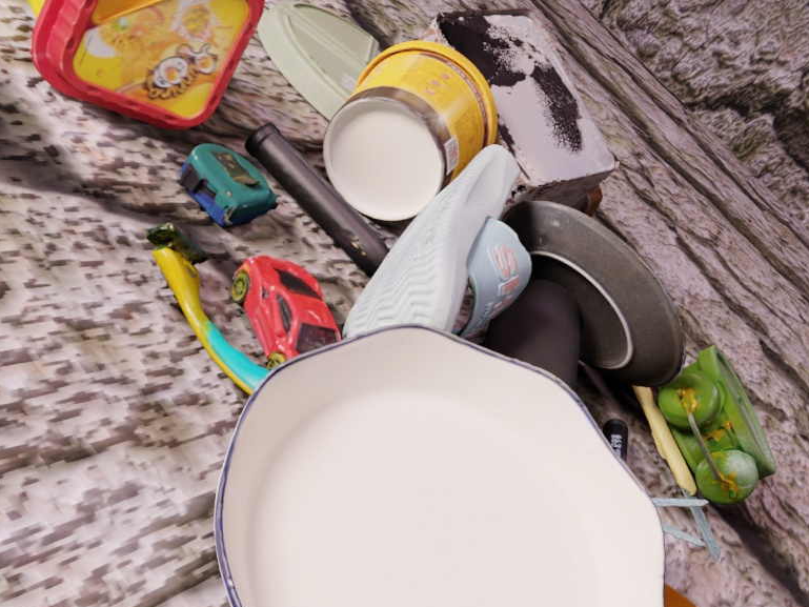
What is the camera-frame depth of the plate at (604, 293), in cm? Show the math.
Opposite edges: (546, 200), (655, 386)
Real size across the view ≈ 16.3 cm
Apparent size = √((655 - 546)² + (386 - 200)²) = 216 px
Focal length ≈ 970 px
Distance from the camera = focal length · real size / apparent size = 970 · 16.3 / 216 = 73.2 cm
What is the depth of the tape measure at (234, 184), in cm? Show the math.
Opposite edges: (193, 148), (256, 217)
Real size across the view ≈ 5.7 cm
Apparent size = √((256 - 193)² + (217 - 148)²) = 93 px
Distance from the camera = focal length · real size / apparent size = 970 · 5.7 / 93 = 59.5 cm
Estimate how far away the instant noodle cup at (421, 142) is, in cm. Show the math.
Opposite edges: (336, 190), (474, 64)
Real size across the view ≈ 14.3 cm
Apparent size = √((474 - 336)² + (190 - 64)²) = 187 px
Distance from the camera = focal length · real size / apparent size = 970 · 14.3 / 187 = 74.2 cm
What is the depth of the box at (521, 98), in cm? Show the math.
Opposite edges: (473, 10), (579, 209)
Real size across the view ≈ 21.2 cm
Apparent size = √((579 - 473)² + (209 - 10)²) = 225 px
Distance from the camera = focal length · real size / apparent size = 970 · 21.2 / 225 = 91.4 cm
